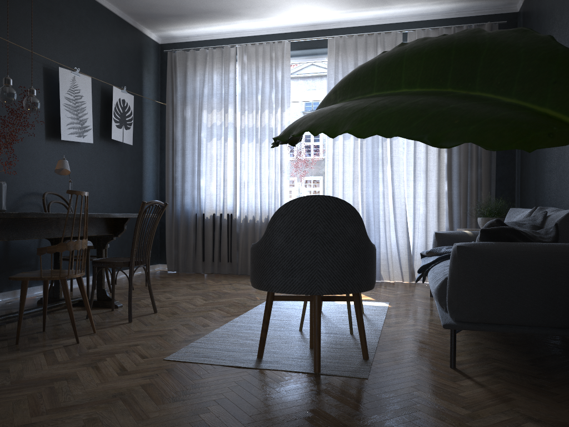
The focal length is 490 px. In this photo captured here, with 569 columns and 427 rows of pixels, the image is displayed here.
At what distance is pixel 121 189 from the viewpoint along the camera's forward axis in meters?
5.63

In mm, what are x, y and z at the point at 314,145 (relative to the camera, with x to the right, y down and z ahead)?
(377, -938, 6128)

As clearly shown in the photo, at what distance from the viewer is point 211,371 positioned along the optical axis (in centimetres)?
225

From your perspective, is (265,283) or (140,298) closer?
(265,283)

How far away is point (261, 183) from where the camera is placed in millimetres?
5851

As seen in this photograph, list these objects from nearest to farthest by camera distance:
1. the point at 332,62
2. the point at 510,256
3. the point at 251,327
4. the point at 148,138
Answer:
the point at 510,256
the point at 251,327
the point at 332,62
the point at 148,138

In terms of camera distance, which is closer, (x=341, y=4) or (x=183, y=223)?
(x=341, y=4)

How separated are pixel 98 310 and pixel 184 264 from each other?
253 cm

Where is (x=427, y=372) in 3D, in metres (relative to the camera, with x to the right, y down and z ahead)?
(0.66, 0.70, 2.27)

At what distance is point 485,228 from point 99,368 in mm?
1956

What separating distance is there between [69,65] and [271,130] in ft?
7.34

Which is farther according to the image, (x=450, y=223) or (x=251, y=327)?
(x=450, y=223)

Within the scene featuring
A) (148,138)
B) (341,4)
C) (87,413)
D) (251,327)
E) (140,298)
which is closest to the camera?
(87,413)

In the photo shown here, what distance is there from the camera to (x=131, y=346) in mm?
2685

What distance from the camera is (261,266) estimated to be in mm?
2366

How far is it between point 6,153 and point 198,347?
7.38 ft

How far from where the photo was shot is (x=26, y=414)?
1.76 meters

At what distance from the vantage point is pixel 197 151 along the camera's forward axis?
6.10m

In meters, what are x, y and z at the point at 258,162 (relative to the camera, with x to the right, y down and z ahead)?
(-0.31, -0.70, 5.86)

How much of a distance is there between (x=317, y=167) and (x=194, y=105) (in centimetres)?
170

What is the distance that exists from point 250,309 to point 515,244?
2.05m

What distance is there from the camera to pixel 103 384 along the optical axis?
2.07 metres

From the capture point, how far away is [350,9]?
5.42m
